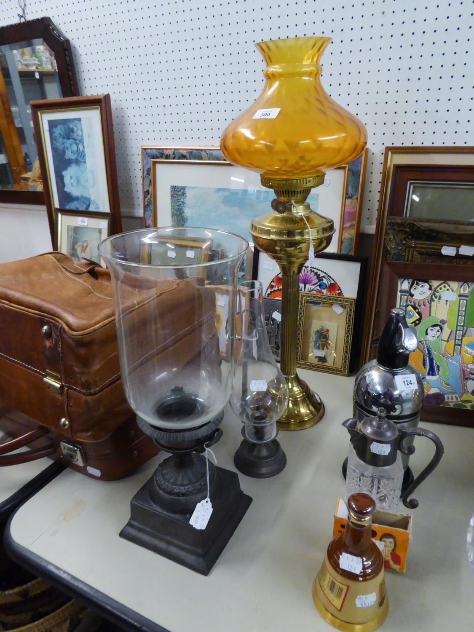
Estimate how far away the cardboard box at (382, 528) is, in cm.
59.6
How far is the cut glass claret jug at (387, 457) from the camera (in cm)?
64.4
